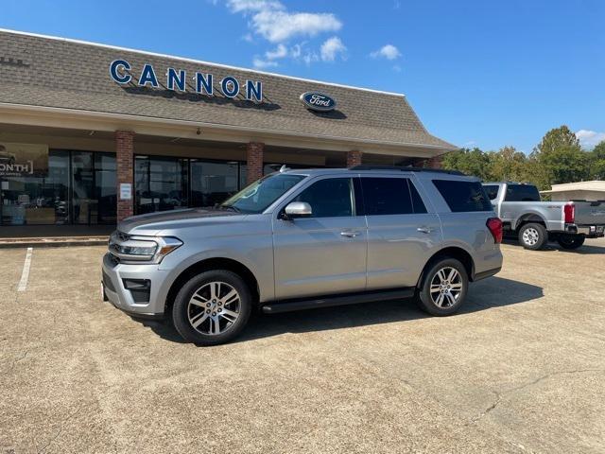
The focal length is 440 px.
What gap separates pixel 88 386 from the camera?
3.54 meters

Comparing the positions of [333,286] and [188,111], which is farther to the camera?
[188,111]

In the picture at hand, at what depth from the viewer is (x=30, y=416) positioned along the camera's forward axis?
10.0 ft

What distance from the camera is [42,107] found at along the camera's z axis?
1077cm

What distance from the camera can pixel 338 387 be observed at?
361cm

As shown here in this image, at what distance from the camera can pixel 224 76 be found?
15.3 m

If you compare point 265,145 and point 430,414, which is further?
point 265,145

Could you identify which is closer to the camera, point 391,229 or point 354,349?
point 354,349

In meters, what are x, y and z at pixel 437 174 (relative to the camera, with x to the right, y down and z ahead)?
(1.85, -0.72, 6.05)

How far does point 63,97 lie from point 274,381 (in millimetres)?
11294

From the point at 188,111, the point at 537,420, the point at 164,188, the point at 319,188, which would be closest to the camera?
the point at 537,420

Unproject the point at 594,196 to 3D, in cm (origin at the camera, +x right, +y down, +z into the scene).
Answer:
(3238, -341, 4891)

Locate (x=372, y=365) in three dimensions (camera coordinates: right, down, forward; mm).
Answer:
(651, 1280, 4070)

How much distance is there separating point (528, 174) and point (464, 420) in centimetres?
6499

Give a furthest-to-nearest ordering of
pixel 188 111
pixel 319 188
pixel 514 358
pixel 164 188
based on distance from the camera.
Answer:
1. pixel 164 188
2. pixel 188 111
3. pixel 319 188
4. pixel 514 358

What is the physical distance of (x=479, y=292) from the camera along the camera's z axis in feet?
23.7

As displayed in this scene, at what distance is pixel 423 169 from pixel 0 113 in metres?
10.5

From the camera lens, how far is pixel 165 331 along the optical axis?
490cm

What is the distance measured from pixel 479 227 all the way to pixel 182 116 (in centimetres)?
939

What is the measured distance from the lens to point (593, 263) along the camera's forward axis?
10.6 m

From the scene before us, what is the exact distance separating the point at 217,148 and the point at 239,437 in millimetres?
15497

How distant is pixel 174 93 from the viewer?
1416 centimetres

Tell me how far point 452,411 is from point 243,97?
1377 centimetres
